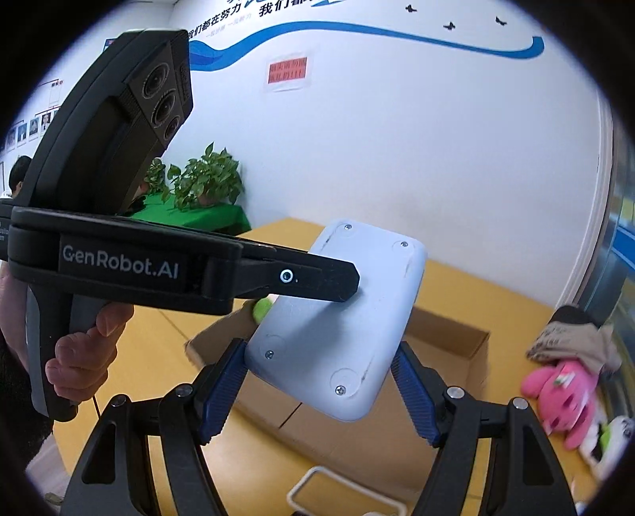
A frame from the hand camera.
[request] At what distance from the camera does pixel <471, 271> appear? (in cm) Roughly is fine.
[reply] About 82 centimeters from the camera.
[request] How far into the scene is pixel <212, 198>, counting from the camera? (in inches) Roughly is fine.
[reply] Estimated at 47 inches.
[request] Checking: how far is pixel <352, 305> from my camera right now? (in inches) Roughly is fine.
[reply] Somewhere near 4 inches.
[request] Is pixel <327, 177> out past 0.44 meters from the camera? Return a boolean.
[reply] true
